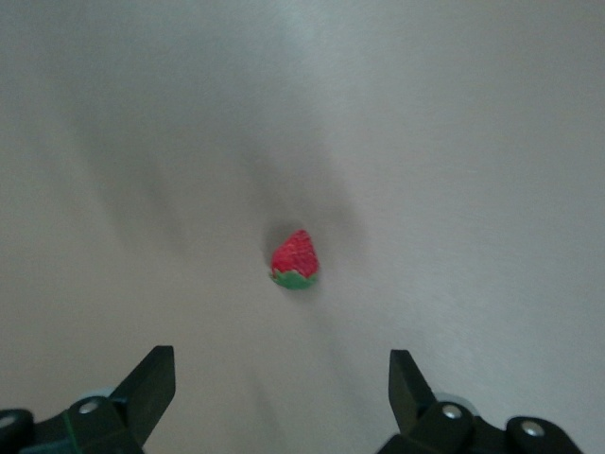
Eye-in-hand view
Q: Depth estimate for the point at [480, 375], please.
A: 23.9 centimetres.
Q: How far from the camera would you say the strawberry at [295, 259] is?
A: 22.0 centimetres.
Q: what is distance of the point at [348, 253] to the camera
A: 24.0 centimetres.
